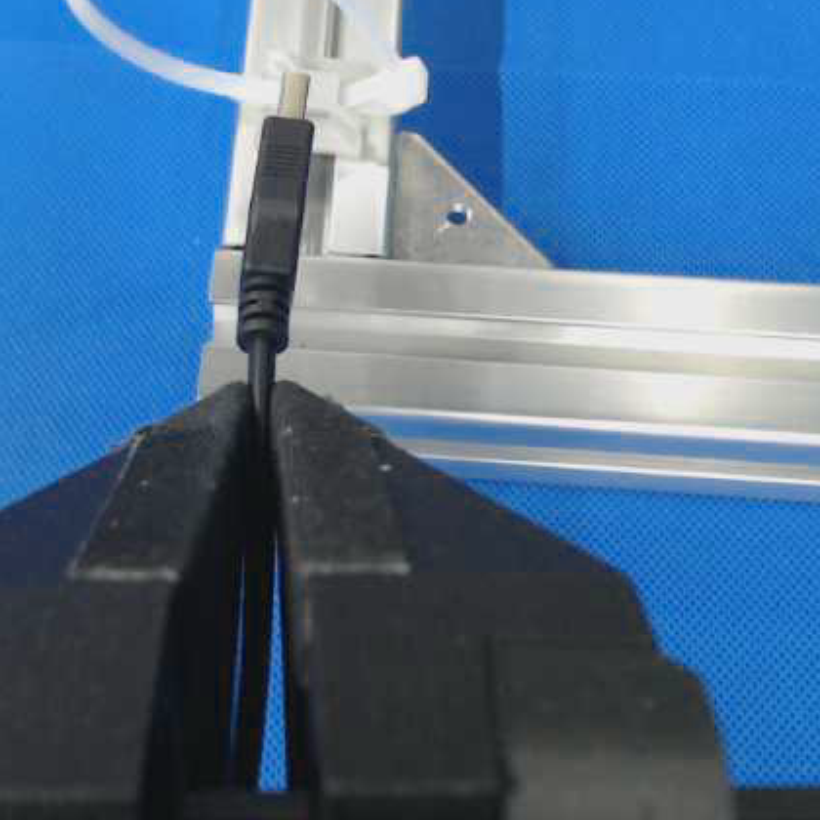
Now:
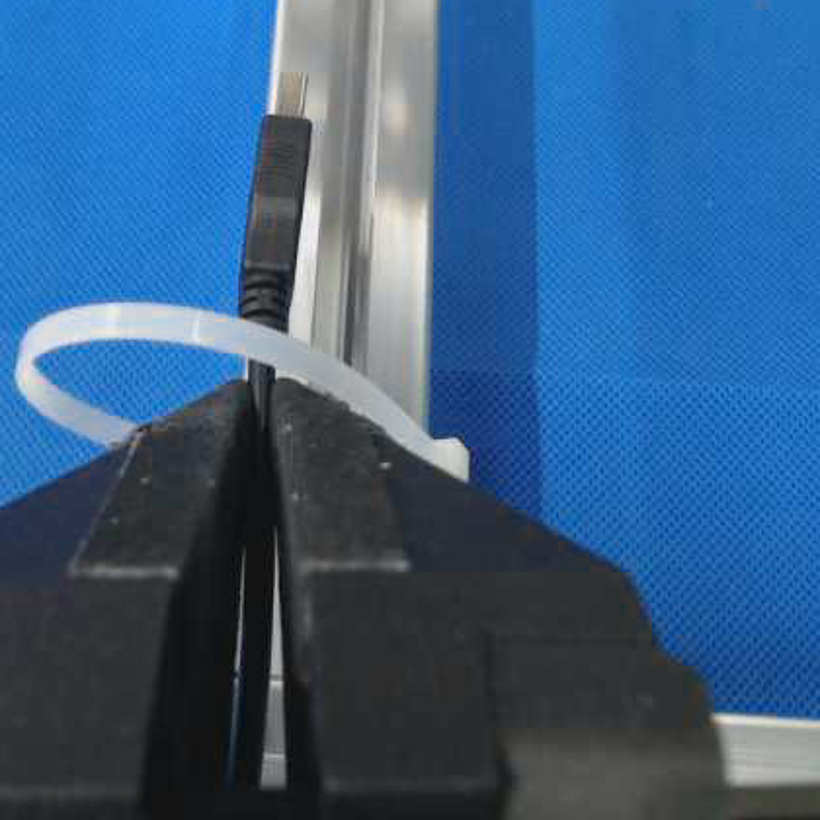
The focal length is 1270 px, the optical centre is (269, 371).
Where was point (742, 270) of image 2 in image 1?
out of view
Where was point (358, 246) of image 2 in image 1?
out of view
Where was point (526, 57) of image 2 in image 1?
out of view
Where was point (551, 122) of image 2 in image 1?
out of view
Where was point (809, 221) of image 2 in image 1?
out of view
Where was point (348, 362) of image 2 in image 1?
[334, 36]
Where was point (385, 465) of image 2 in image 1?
on the gripper
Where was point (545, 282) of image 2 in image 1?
[510, 1]
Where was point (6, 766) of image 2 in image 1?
on the gripper
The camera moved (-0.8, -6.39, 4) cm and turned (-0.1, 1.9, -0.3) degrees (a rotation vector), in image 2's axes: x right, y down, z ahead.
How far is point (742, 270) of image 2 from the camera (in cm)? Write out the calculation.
Same point in image 1: out of view, so can't triangulate
Depth: about 23.8 cm
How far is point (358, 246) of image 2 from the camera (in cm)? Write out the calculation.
Same point in image 1: out of view, so can't triangulate
Depth: about 21.3 cm
